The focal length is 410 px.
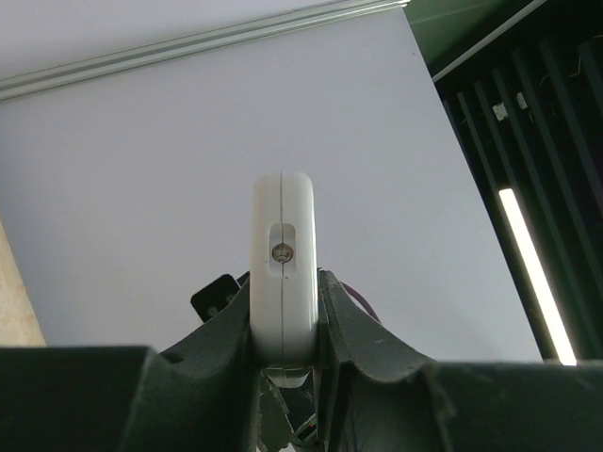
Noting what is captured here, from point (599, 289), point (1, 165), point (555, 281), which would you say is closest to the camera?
point (1, 165)

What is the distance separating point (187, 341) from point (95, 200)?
2.510 feet

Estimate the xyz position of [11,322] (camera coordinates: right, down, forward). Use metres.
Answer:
(-0.421, 0.140, 0.576)

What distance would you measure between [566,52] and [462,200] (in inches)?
71.57

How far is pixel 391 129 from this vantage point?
91.2 cm

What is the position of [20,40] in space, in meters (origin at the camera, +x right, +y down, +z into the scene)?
(-0.452, -0.297, 0.636)

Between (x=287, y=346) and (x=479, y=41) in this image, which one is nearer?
(x=287, y=346)

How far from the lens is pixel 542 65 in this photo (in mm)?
2261

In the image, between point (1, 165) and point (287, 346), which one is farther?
point (1, 165)

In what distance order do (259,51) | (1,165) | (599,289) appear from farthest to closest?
1. (599,289)
2. (259,51)
3. (1,165)

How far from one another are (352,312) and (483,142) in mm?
2807

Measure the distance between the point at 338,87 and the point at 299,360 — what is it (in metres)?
0.864

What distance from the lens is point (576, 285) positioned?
7.109 ft

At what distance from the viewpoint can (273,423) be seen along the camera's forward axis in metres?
0.225

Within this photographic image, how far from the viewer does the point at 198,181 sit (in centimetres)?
80.3

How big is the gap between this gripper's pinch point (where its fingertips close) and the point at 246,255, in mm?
672

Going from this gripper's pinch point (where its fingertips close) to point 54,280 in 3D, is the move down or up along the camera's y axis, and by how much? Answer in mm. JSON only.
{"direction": "down", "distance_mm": 79}

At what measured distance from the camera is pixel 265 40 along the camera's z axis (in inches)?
34.02

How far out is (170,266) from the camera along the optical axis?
30.48 inches

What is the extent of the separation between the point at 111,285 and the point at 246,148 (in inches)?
14.61

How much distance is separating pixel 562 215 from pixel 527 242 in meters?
0.237

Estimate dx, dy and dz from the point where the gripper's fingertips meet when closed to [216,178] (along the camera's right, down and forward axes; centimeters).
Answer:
(-16.8, -11.5, 66.3)

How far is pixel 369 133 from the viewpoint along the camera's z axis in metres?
0.899

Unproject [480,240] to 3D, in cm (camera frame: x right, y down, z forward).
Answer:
(40.8, 3.3, 93.7)

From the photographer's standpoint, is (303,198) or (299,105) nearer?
(303,198)

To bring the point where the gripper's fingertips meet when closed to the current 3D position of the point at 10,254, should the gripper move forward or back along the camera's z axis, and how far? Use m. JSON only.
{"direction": "forward", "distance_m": 0.507}

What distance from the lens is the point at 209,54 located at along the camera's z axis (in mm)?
833
